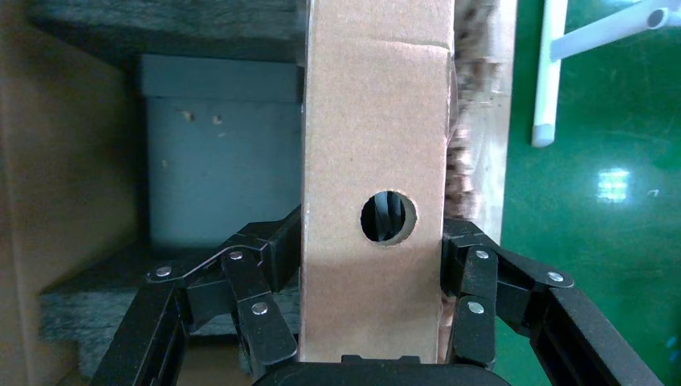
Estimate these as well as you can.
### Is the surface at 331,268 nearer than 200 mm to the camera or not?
yes

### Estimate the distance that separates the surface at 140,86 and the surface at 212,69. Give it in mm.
75 mm

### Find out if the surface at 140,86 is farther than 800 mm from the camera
no

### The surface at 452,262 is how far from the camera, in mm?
123 mm

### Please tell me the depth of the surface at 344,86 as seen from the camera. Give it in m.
0.120 m

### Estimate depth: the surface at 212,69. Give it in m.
0.356 m

